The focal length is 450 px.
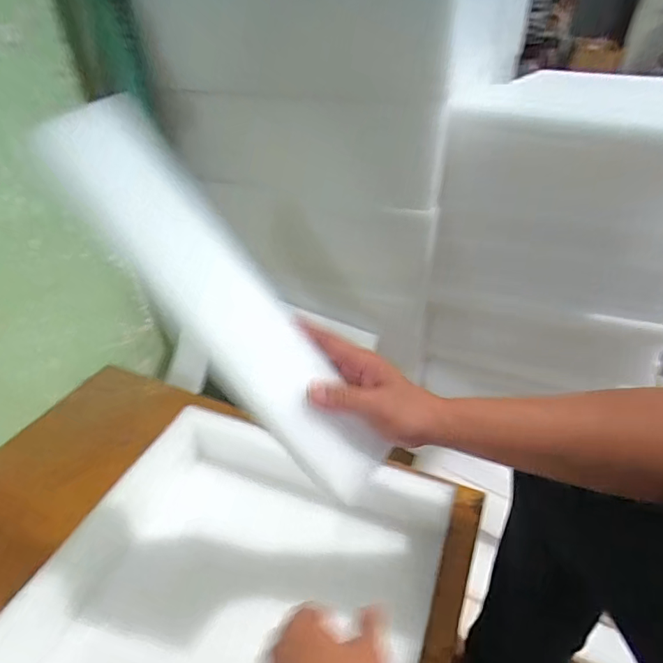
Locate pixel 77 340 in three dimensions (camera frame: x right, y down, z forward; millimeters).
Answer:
(-500, 19, 881)

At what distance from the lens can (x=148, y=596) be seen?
0.55 m

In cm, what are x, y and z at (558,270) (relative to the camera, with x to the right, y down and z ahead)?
(38.2, -10.3, 75.4)

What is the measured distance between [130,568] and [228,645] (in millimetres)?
156

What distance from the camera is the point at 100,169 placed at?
0.32 metres

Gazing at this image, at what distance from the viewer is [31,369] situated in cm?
82.1

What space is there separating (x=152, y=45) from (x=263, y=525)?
2.523 feet

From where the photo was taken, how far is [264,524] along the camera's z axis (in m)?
0.63

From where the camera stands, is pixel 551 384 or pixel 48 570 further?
pixel 551 384

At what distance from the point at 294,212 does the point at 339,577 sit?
0.67m

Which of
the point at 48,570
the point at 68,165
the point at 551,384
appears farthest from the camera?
the point at 551,384

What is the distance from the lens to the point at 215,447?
0.67 metres

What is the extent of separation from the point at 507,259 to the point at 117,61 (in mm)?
741

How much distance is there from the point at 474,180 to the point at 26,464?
894mm

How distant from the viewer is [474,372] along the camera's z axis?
97.1 cm

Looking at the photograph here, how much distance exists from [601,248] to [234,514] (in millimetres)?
687

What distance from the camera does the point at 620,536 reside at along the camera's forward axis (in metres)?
0.47

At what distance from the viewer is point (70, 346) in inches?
34.44

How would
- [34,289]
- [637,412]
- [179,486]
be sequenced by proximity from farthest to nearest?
1. [34,289]
2. [179,486]
3. [637,412]

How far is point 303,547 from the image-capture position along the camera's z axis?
0.61 meters

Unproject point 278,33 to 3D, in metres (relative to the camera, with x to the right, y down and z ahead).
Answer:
(-0.070, -0.391, 0.588)

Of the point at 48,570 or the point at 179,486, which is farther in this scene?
the point at 179,486
